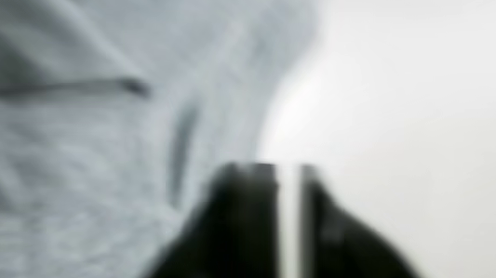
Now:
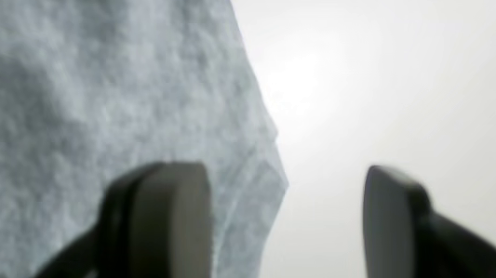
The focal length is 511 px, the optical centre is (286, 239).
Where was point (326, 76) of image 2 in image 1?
[353, 174]
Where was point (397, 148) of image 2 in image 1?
hidden
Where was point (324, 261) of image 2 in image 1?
out of view
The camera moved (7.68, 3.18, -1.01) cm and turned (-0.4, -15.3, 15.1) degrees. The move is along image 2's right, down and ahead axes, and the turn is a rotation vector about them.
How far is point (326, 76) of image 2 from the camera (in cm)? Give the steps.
In image 1: (353, 174)
Lens distortion: small
With the camera's turn undone = (353, 174) rotated by (0.4, 15.3, -15.1) degrees = (477, 131)
Shift in x = 477 - 326 = 151 px
Pixels from centre = 477 - 286 = 191 px
Depth = (focal length · move right - pixels from centre · move ahead) / shift = (511 · 7.68 - 191 · (-1.01)) / 151 = (3924.48 - (-192.91)) / 151 = 4117.39 / 151 = 27.3 cm
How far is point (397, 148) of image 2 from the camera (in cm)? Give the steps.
In image 1: hidden, so can't triangulate
Depth ≈ 29.8 cm
